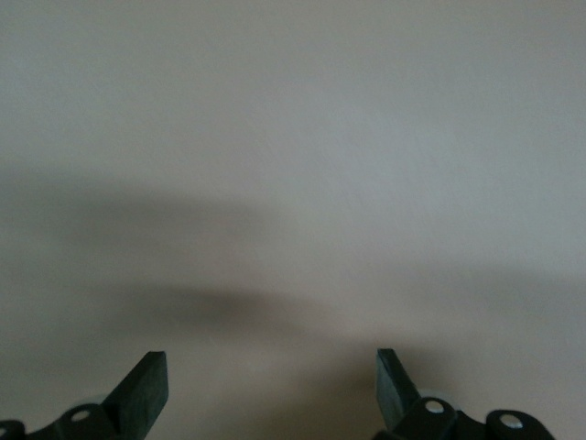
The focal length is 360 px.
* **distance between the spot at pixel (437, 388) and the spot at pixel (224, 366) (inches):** 6.6
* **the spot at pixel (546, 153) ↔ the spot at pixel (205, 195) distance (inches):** 9.9
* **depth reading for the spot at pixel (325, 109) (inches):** 9.4
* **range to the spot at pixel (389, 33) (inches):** 9.3
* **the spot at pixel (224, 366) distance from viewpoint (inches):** 10.0
